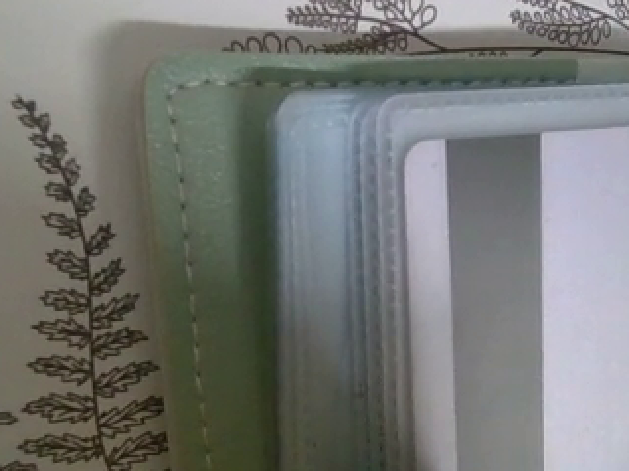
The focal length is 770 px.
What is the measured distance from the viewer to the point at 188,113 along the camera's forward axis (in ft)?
0.286

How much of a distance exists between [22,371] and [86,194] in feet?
0.063

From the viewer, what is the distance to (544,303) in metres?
0.096

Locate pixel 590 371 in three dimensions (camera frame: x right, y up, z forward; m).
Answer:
(0.037, -0.018, 0.100)

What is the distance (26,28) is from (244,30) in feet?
0.075

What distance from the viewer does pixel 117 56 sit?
0.278 feet

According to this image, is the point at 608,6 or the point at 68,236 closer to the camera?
the point at 68,236

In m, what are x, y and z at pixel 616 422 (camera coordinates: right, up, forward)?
(0.042, -0.026, 0.102)

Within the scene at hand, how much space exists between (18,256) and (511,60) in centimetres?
6.8

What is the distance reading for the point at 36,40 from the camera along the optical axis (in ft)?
0.267

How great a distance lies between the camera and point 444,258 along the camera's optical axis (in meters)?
0.090

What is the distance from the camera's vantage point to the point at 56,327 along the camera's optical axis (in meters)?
0.083

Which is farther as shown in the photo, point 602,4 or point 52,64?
point 602,4

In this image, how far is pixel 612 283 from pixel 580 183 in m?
0.015

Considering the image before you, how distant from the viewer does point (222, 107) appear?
0.290 feet

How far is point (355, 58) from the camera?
0.095 meters

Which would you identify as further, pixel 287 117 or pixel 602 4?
pixel 602 4

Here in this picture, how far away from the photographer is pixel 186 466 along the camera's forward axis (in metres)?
0.089

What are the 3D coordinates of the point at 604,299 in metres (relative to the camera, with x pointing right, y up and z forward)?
(0.039, -0.009, 0.099)

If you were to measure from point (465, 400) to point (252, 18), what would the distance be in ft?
0.170
